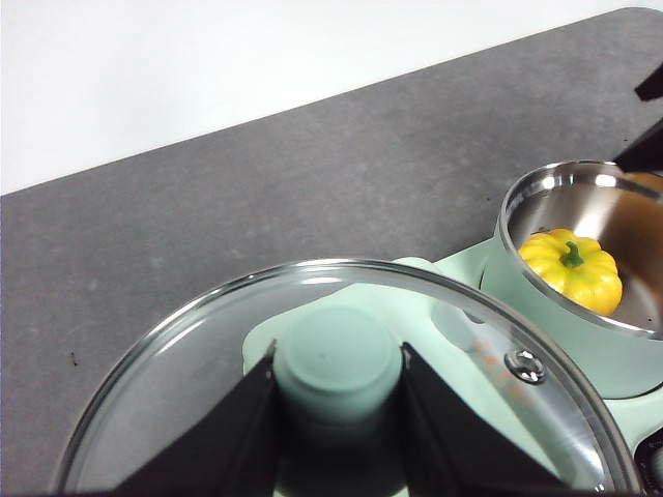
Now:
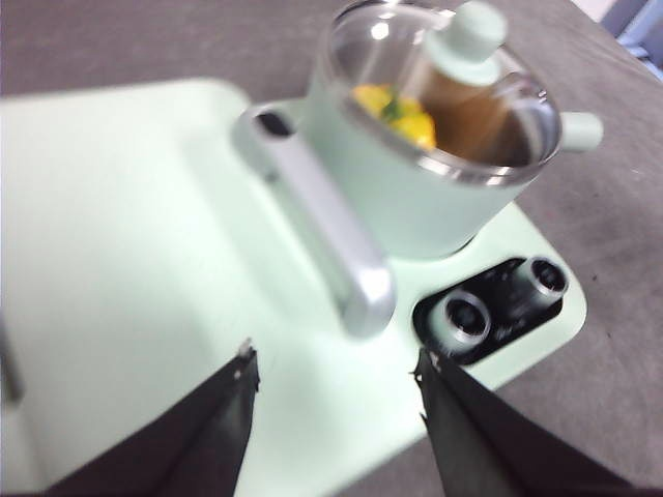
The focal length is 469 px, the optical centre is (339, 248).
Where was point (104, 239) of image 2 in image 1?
hidden
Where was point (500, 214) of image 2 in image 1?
out of view
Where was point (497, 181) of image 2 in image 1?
out of view
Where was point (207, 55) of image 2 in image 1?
[385, 207]
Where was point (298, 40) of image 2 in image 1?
[458, 171]
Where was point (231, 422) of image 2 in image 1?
on the gripper
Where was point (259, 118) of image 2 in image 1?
hidden
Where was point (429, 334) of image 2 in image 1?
[658, 478]
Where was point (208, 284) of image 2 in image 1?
hidden
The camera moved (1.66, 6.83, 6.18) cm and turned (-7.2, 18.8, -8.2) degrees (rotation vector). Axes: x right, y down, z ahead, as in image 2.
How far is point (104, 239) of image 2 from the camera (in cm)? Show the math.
In image 1: hidden, so can't triangulate
Estimated depth ≈ 22.4 cm
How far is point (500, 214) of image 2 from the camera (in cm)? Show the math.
In image 1: out of view, so can't triangulate
Estimated depth ≈ 38.1 cm
